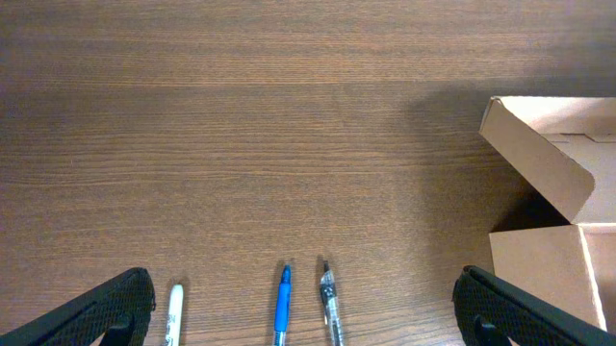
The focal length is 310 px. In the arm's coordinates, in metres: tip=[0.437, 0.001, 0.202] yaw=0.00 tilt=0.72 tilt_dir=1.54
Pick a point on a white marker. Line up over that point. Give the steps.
White marker: pixel (174, 308)
Where the gripper would land: (300, 266)
Error right in the picture ≈ -0.112 m
Error up in the picture ≈ -0.037 m
Picture right, in the arm's axes = (cos(yaw), sin(yaw)) = (cos(0.00), sin(0.00)) = (1.000, 0.000)
Picture up, in the arm's axes = (-sin(yaw), cos(yaw)) = (0.000, 1.000)
Move = error right × picture right + error up × picture up = -0.112 × (1.000, 0.000) + (-0.037) × (0.000, 1.000) = (-0.112, -0.037) m
Target = tip + move = (0.437, 0.001) + (-0.112, -0.037) = (0.325, -0.036) m
Distance to move = √((-0.112)² + (-0.037)²) = 0.118 m
Already lined up (within 0.02 m)? 0.118 ≥ 0.02, so no
